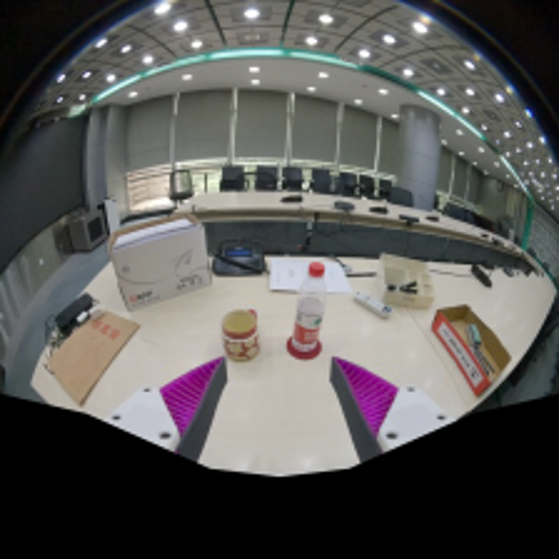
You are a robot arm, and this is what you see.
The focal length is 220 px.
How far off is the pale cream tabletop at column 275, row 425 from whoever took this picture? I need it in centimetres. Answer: 35.0
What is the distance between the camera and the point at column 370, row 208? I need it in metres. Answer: 2.092
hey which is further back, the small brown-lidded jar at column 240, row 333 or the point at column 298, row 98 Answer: point at column 298, row 98
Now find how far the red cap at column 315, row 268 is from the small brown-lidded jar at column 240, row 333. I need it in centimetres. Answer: 20.5
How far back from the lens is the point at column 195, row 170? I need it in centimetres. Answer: 436.5
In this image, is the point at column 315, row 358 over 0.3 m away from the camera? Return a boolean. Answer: true
